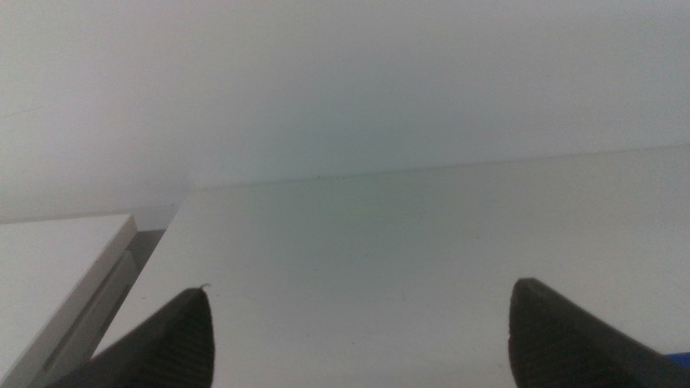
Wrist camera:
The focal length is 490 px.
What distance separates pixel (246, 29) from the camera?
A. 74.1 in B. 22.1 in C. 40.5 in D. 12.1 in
B
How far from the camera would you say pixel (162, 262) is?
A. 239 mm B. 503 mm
B
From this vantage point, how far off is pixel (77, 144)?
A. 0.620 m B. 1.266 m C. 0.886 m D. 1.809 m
A
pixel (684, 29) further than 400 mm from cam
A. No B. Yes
B
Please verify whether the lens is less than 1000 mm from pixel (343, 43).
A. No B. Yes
B
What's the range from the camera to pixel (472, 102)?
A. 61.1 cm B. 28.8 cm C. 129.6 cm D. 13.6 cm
A
